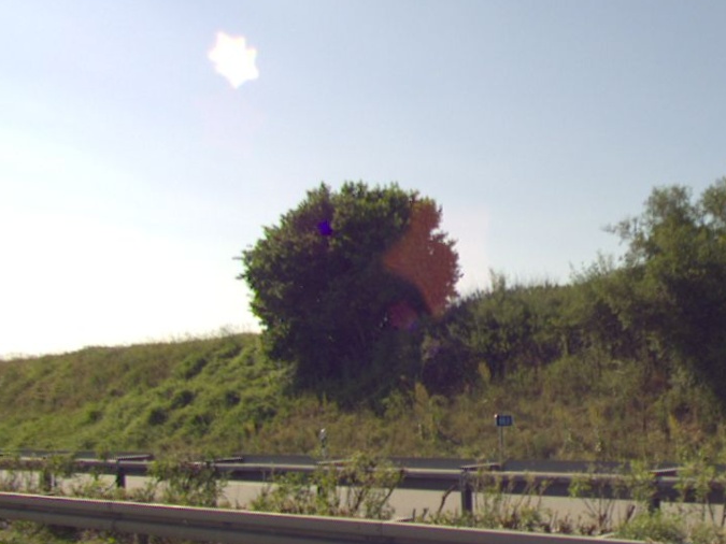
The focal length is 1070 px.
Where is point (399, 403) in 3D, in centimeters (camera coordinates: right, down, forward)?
(121, 414, 3470)

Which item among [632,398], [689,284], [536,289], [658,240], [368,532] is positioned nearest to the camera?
[368,532]

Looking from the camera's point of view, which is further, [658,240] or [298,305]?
[298,305]

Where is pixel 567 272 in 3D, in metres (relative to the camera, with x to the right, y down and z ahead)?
(6.16, 0.01, 32.01)

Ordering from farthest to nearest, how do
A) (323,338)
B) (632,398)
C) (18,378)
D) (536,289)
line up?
(18,378) > (323,338) > (536,289) > (632,398)

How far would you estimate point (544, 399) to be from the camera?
3051cm

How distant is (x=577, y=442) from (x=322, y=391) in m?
13.9

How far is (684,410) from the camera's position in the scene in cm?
2629

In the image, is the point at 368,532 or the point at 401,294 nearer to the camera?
the point at 368,532

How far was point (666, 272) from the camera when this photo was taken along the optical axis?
26280 mm

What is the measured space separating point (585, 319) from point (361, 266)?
969 cm

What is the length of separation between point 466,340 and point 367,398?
4.45 meters

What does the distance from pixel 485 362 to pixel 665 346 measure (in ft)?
26.4

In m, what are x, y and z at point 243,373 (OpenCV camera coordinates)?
(-4.90, 4.16, 45.66)

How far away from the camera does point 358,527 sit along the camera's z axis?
8018 millimetres

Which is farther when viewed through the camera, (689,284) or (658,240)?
(658,240)

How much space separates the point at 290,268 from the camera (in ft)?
132

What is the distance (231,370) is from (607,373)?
2101 centimetres

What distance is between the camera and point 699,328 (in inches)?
1013

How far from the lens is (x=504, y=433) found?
30.0 metres

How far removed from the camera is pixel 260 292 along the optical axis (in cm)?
4120

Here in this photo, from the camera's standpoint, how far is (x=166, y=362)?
52.5 m

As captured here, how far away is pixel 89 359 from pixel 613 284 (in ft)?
129
